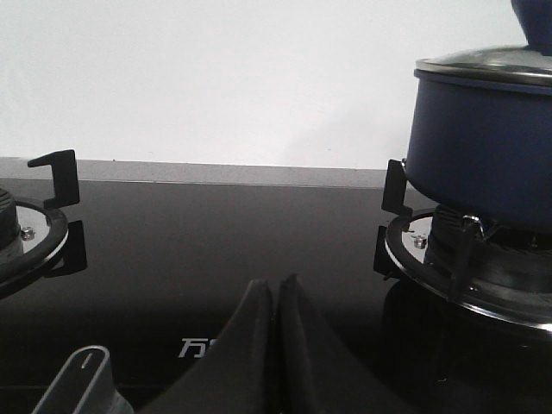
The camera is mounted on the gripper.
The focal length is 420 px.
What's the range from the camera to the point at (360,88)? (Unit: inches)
About 21.7 in.

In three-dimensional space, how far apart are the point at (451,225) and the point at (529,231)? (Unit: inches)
Around 2.1 in.

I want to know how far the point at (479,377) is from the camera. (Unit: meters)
Depth: 0.226 m.

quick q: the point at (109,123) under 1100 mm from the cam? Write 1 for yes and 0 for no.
1

